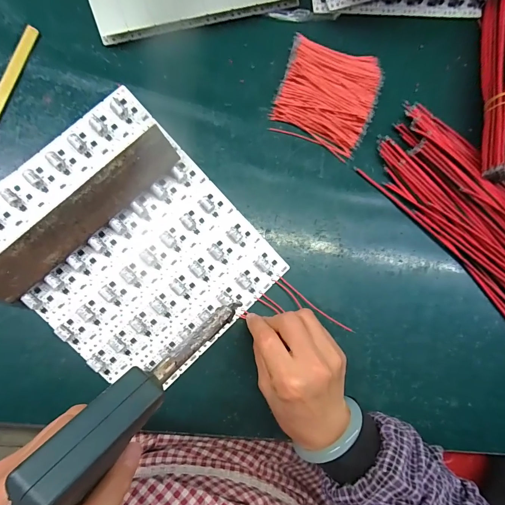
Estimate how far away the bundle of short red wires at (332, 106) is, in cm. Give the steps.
Edges: (374, 56), (339, 160)
Actual span ≈ 11.3 cm
Span in the image = √((374 − 339)² + (160 − 56)²) = 110 px
Focal length ≈ 300 px
Distance = focal length × actual span / span in the image = 300 × 11.3 / 110 = 30.8 cm
